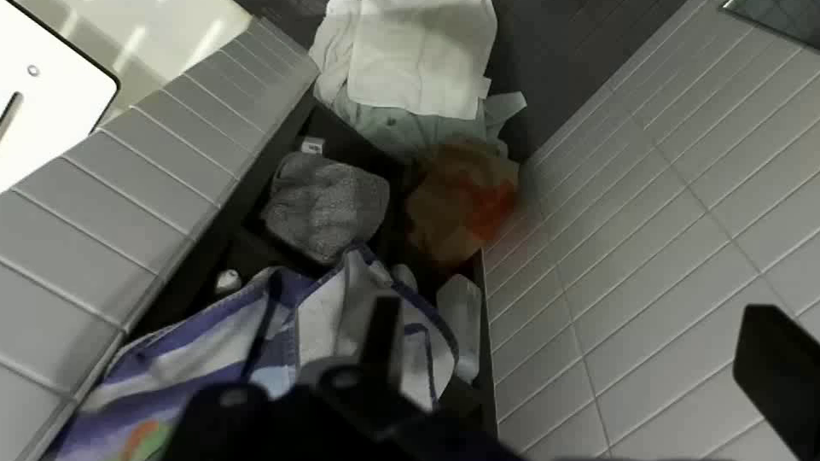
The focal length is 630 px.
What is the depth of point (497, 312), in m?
1.172
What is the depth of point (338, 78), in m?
1.310
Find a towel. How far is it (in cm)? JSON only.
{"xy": [427, 28], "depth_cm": 129.1}
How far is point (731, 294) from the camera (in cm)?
70.0
